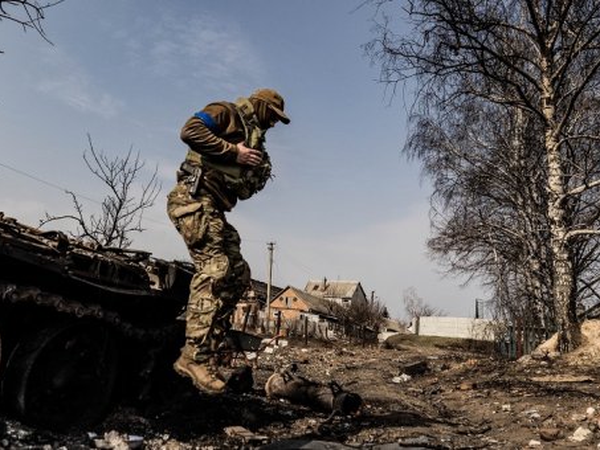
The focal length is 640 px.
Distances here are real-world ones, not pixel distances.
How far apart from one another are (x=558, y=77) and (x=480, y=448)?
926 cm

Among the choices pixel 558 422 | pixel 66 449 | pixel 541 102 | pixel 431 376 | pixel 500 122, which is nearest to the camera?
pixel 66 449

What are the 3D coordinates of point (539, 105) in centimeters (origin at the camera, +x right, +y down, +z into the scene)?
(512, -256, 1377)

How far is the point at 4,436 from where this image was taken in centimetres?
347

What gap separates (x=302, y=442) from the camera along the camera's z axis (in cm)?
377

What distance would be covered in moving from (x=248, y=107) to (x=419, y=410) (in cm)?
343

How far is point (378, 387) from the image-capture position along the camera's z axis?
327 inches

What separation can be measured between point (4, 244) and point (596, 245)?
17.8m

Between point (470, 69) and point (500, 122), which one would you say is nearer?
point (470, 69)

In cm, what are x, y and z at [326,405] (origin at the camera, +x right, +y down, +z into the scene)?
(22, 154, 544)

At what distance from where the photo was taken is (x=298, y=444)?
376cm

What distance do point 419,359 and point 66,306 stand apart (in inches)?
428

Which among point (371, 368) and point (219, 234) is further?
point (371, 368)

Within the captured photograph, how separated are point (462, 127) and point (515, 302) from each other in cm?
668

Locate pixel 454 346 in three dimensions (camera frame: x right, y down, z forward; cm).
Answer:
(825, 646, 3423)

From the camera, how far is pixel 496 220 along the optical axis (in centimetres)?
1947

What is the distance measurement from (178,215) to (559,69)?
369 inches

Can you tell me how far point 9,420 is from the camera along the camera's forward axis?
3.69 m

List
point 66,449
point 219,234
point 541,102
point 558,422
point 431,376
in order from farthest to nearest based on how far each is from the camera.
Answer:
point 541,102 > point 431,376 > point 558,422 > point 219,234 > point 66,449

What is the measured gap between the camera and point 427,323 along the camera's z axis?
55.9 meters

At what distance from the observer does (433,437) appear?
4538mm

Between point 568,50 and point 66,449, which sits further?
point 568,50

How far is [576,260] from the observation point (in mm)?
19254
